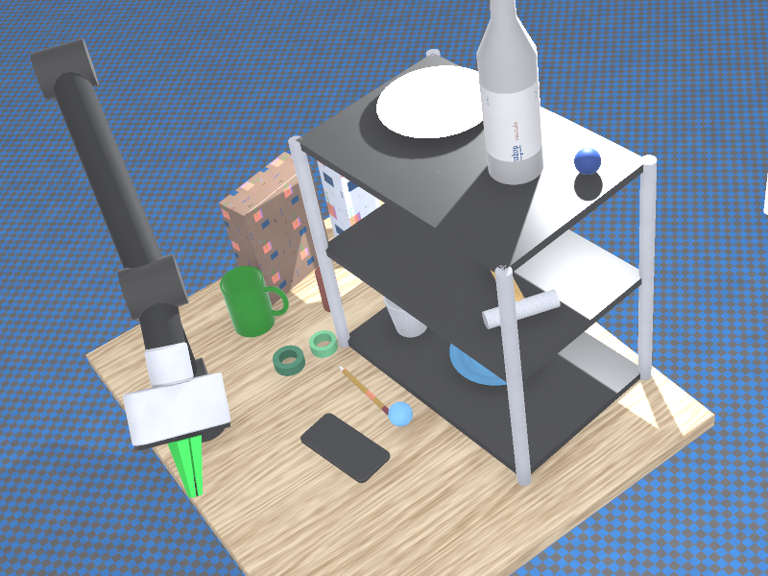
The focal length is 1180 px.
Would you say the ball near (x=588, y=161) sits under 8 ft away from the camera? Yes.
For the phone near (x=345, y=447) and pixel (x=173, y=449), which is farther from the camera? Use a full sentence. Of the phone near (x=345, y=447) and pixel (x=173, y=449), the one farther from the camera is the phone near (x=345, y=447).
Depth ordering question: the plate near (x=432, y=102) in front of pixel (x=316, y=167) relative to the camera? Yes.
